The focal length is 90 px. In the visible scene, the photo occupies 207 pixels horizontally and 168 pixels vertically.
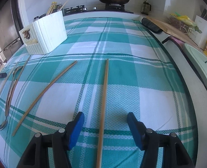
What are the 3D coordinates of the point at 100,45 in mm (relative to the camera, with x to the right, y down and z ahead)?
(-8, -112, 239)

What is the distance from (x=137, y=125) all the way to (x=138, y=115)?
1.60 inches

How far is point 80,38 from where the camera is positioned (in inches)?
11.18

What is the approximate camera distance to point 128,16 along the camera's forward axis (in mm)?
483

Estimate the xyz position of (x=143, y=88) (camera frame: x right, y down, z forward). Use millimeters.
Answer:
(71, 7, 146)

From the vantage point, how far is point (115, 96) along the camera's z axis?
13.9 centimetres

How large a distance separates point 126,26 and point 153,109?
1.458ft

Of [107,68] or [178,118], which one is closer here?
[178,118]

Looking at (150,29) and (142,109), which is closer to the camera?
(142,109)

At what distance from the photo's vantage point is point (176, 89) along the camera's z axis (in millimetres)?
140

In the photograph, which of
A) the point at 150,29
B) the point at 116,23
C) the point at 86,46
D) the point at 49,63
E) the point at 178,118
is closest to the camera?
the point at 178,118

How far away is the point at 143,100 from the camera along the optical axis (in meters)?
0.132

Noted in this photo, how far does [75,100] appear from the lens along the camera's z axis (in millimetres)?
137

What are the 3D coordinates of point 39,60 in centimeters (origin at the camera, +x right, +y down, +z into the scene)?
(-20.5, -8.0, 21.8)

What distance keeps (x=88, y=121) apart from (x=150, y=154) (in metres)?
0.093

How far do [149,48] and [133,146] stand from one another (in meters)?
0.266

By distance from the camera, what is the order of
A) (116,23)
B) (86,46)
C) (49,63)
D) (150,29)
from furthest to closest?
(116,23) > (150,29) > (86,46) > (49,63)

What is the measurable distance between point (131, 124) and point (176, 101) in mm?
114

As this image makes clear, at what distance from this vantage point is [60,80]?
163mm

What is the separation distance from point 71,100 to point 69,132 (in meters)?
0.071

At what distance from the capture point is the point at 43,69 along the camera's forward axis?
7.37 inches

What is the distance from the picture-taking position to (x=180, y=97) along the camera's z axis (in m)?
0.128

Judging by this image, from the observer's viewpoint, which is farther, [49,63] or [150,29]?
[150,29]
